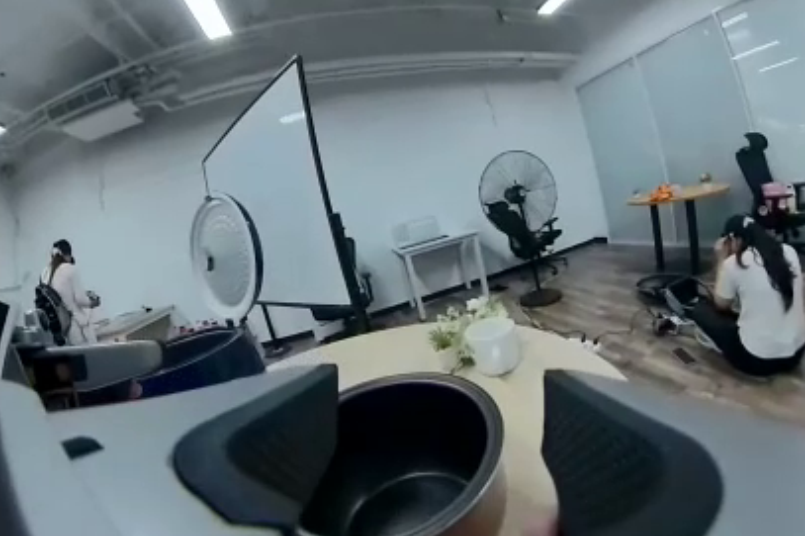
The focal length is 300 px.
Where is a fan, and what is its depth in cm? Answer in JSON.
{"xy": [515, 188], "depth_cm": 266.3}
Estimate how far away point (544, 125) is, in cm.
395.6
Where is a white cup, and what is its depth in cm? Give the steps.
Pixel: (493, 341)
Opposite edges: (469, 346), (519, 346)
Span in pixels = 519 - 469 = 50 px
Physical span ~ 9.2 cm
Depth = focal length * physical span / span in pixels = 300 * 9.2 / 50 = 55.2 cm
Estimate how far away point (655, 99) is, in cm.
287.8
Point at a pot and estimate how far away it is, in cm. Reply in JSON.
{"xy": [404, 422], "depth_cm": 33.1}
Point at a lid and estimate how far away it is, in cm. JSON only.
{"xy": [224, 242], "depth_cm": 52.3}
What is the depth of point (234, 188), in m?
1.289
